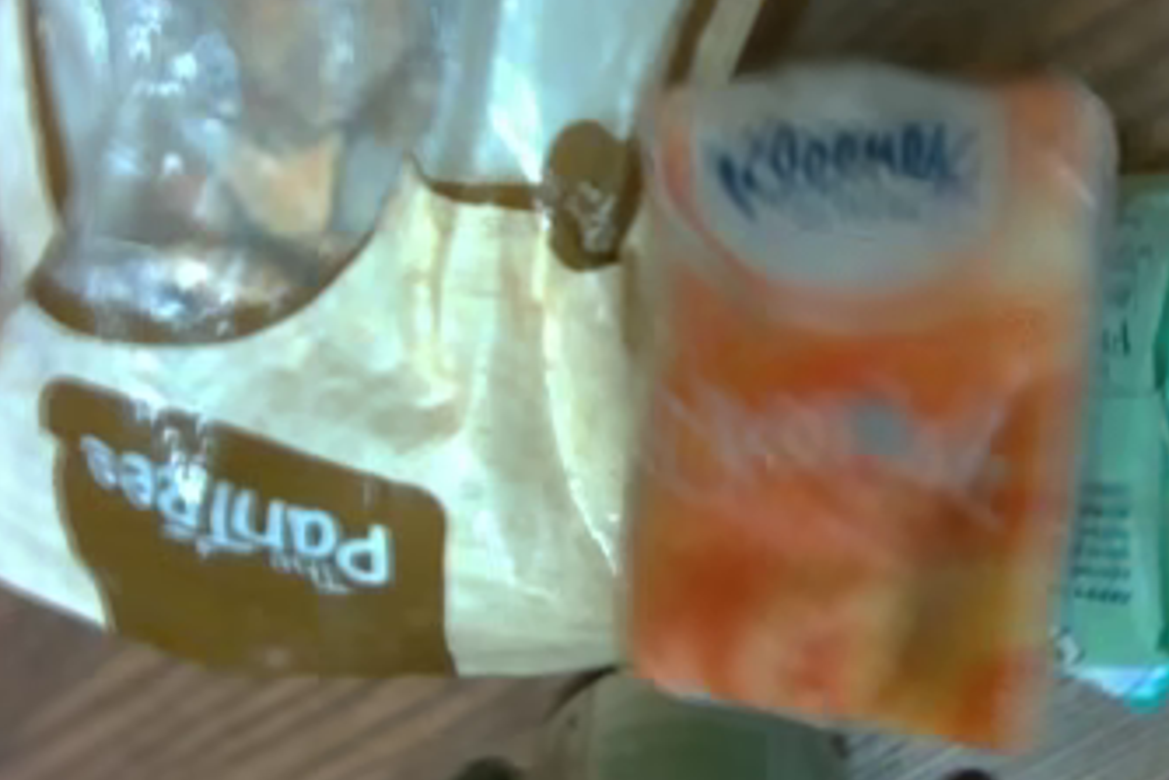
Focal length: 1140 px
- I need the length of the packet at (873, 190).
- 0.082m
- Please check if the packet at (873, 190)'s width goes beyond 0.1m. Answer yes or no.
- No
